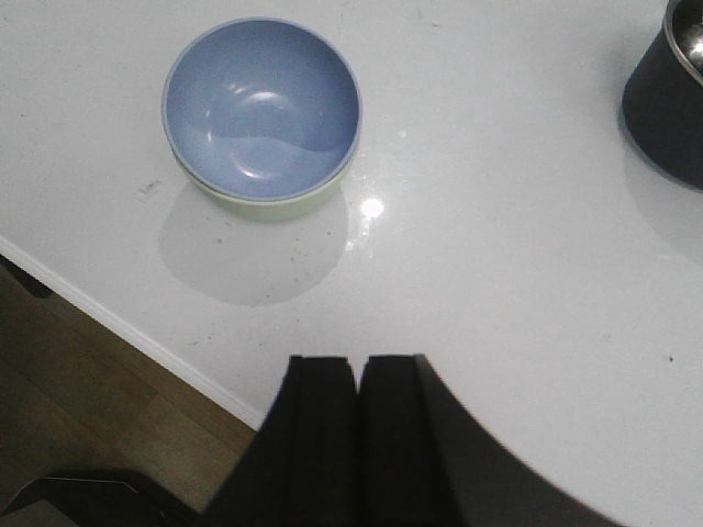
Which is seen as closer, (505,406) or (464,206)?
(505,406)

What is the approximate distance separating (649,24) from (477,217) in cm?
31.1

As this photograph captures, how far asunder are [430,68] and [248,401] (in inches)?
13.30

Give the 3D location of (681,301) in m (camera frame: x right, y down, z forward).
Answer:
(0.250, 0.038, 0.409)

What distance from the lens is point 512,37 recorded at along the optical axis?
0.53 m

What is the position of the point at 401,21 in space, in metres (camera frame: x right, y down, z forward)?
(0.052, -0.224, 0.532)

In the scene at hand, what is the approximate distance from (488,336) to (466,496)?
1.068ft

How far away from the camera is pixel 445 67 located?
1.663 feet

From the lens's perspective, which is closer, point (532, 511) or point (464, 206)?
point (532, 511)

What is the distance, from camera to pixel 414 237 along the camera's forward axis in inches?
16.52

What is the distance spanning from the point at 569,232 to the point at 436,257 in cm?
11.1

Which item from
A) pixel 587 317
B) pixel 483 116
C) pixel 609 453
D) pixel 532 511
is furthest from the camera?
pixel 483 116

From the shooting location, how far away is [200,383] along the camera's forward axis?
0.36 m

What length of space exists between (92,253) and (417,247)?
24.1cm

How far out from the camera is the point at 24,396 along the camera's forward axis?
1.05 metres

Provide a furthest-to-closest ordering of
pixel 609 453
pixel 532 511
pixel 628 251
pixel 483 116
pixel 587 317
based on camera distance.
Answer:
pixel 483 116
pixel 628 251
pixel 587 317
pixel 609 453
pixel 532 511

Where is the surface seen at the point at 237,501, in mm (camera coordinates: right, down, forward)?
(-15, 34, 74)

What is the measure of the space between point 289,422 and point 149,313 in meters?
0.32

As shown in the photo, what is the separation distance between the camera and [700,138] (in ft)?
1.37

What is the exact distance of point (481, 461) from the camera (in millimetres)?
80

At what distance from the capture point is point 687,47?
1.476ft

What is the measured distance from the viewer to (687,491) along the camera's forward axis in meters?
0.35

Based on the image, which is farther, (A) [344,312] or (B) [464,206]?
(B) [464,206]
